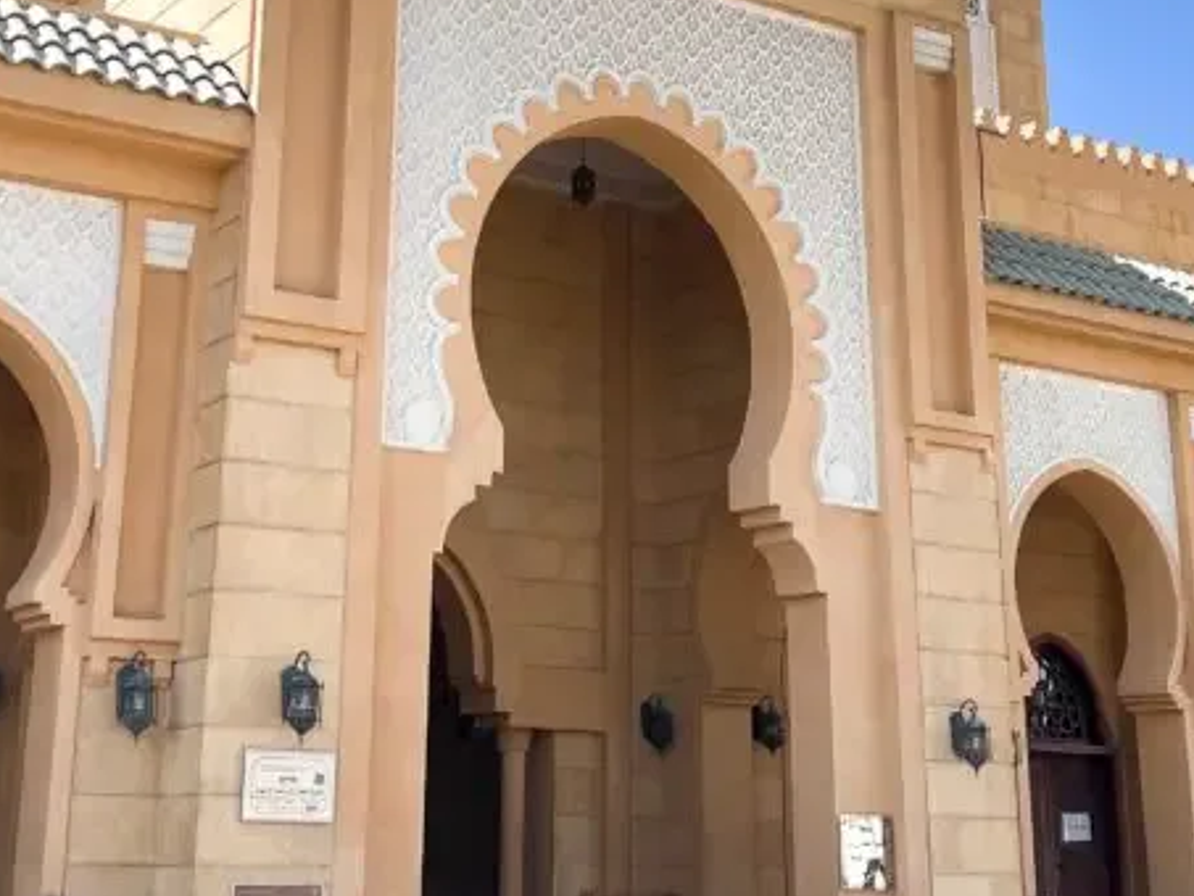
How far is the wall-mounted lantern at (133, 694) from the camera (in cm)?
977.3
